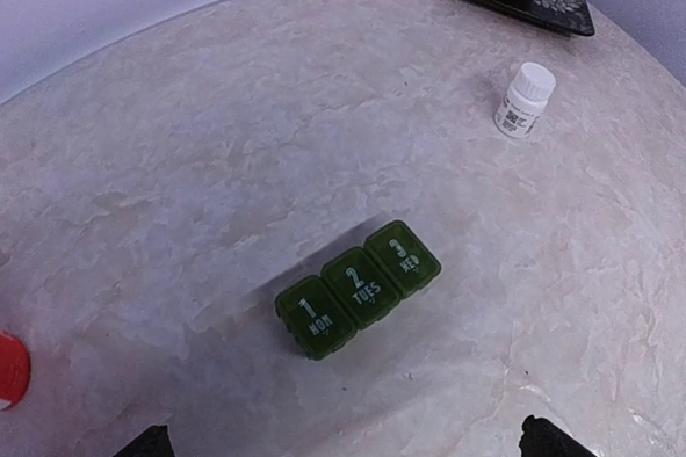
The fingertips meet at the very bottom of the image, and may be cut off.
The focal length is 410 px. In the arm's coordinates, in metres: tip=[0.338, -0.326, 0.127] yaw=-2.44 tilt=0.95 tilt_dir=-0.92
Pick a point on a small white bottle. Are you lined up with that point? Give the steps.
Small white bottle: pixel (533, 85)
Where the gripper would land if lowered vertically: (331, 449)
Offset right in the picture ~ 0.142 m
Offset up in the picture ~ 0.223 m
Picture right, in the arm's axes = (cos(yaw), sin(yaw)) = (cos(-2.44), sin(-2.44)) = (-0.764, -0.645)
Picture up, in the arm's axes = (-sin(yaw), cos(yaw)) = (0.645, -0.764)
Move = offset right * picture right + offset up * picture up = 0.142 * (-0.764, -0.645) + 0.223 * (0.645, -0.764) = (0.035, -0.262) m
Target = tip + move = (0.338, -0.326) + (0.035, -0.262) = (0.373, -0.588) m
Length of the move = sqrt(0.035**2 + (-0.262)**2) = 0.264 m
Lined up (within 0.02 m)? 0.264 >= 0.02, so no
